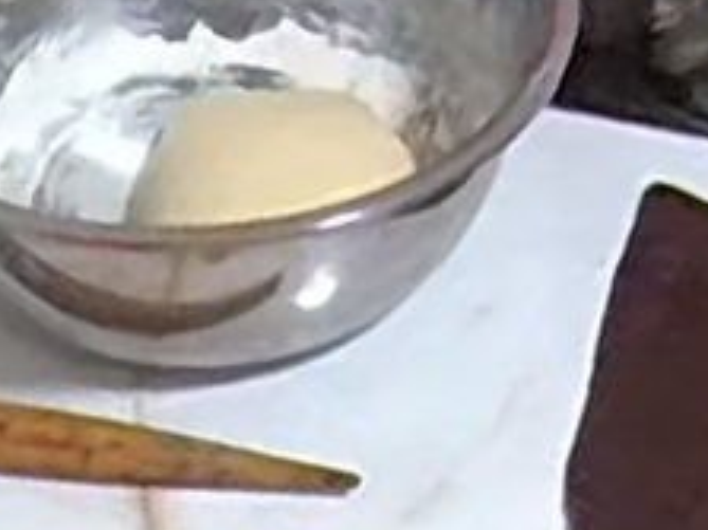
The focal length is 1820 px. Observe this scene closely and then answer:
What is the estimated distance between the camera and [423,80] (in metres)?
1.10

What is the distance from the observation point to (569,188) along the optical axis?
40.67 inches

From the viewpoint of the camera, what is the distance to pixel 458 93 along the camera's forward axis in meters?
1.07

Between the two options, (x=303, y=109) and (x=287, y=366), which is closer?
(x=287, y=366)

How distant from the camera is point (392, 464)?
896mm

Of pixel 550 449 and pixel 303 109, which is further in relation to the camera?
pixel 303 109

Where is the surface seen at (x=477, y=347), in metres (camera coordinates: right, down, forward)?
(0.063, 0.042, 0.942)

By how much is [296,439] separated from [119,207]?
223 mm

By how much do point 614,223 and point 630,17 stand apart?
0.71 metres

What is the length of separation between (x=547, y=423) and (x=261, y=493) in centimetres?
15.2

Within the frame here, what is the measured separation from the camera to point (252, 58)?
114.8 centimetres

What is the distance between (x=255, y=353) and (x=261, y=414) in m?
0.03

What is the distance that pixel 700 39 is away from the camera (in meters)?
1.73

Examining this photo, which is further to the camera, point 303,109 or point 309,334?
point 303,109

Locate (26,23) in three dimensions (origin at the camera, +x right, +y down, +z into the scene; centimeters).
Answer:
(-20.1, -14.8, 110.9)

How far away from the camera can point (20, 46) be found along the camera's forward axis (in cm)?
111.0

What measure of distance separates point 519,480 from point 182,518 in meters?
0.17

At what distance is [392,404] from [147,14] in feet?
1.15

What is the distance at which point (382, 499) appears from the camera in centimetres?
88.1

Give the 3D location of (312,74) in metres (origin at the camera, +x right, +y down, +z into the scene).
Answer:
(-0.026, -0.120, 1.150)

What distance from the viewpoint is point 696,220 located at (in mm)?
1052
